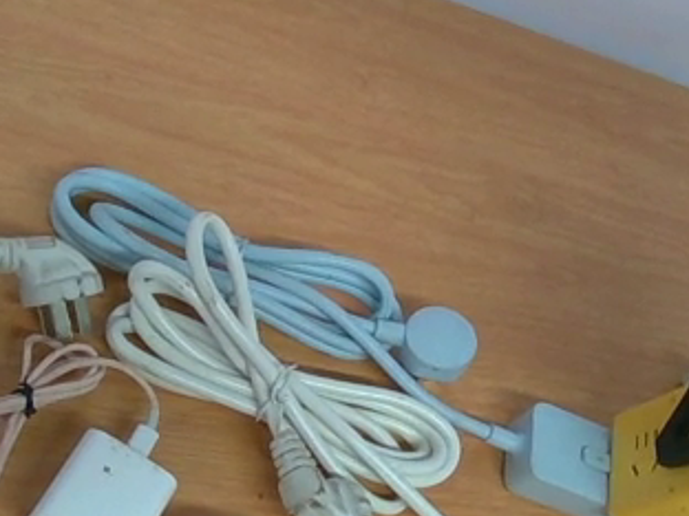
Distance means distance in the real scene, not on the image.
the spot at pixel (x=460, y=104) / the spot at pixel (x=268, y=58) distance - 14 centimetres.
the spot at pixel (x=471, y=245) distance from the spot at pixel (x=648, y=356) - 13 centimetres.
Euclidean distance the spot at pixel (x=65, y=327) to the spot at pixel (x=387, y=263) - 19 centimetres.
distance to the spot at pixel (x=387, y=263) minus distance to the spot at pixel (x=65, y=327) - 12 centimetres.
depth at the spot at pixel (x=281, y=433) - 37 centimetres.
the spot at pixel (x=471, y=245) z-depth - 52 centimetres.
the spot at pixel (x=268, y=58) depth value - 53 centimetres.
